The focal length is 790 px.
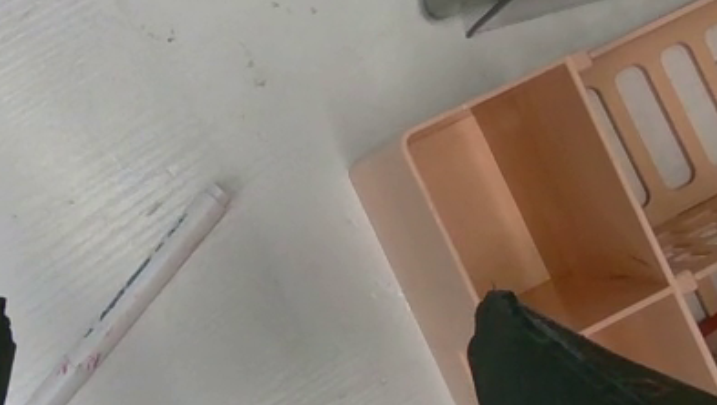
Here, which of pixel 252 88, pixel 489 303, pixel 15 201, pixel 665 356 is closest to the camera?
pixel 489 303

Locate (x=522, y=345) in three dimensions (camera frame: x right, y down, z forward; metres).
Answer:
(0.025, 0.023, 0.129)

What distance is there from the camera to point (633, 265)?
0.931 ft

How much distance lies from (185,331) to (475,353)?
194 mm

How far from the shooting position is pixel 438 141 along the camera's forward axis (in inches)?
13.68

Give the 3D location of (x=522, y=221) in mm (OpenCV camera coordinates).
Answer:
(69, 8, 353)

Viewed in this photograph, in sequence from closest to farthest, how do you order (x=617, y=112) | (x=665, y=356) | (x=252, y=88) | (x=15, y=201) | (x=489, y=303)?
(x=489, y=303) → (x=665, y=356) → (x=15, y=201) → (x=252, y=88) → (x=617, y=112)

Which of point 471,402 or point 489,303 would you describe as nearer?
point 489,303

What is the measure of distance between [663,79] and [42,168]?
273 mm

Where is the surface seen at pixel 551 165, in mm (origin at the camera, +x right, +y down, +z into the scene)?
(70, -14, 306)

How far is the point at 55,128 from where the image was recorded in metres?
0.316

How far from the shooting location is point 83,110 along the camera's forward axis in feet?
1.047

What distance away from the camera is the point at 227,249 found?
0.328 meters

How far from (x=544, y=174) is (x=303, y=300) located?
0.357ft

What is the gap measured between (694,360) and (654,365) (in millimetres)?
23

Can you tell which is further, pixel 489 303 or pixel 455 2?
pixel 455 2

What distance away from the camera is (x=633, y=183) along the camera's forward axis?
36.6cm

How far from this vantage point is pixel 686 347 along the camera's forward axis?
275 millimetres

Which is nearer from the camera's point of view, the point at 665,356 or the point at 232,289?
the point at 665,356

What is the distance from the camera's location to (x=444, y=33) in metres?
0.356

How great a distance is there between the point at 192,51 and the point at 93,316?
4.69 inches

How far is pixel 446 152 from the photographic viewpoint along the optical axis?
348mm

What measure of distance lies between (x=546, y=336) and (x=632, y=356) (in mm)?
203
